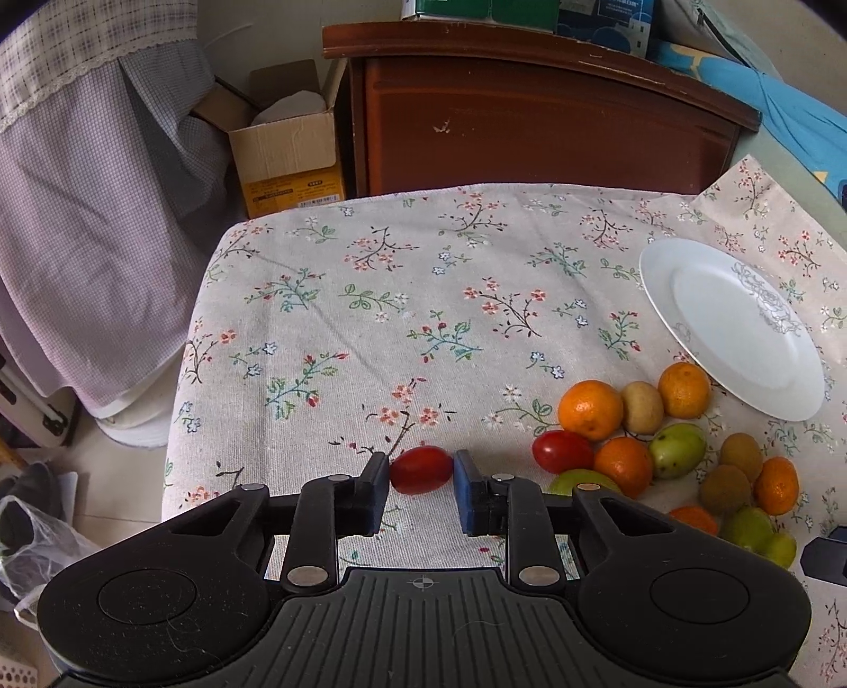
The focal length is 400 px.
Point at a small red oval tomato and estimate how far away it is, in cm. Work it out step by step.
Position in the image: (422, 469)
Endpoints: (415, 448), (427, 492)
Size in the image = √((427 − 415)² + (492 − 448)²) = 46 px
Actual size ≈ 1.8 cm
Distance = focal length × actual size ÷ size in the image = 400 × 1.8 ÷ 46 = 15.7 cm
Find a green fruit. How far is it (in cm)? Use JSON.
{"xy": [677, 447], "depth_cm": 16.3}
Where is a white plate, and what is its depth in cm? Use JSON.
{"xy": [733, 323], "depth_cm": 25.3}
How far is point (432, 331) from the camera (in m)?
0.24
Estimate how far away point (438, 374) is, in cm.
21.7
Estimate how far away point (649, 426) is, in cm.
18.1
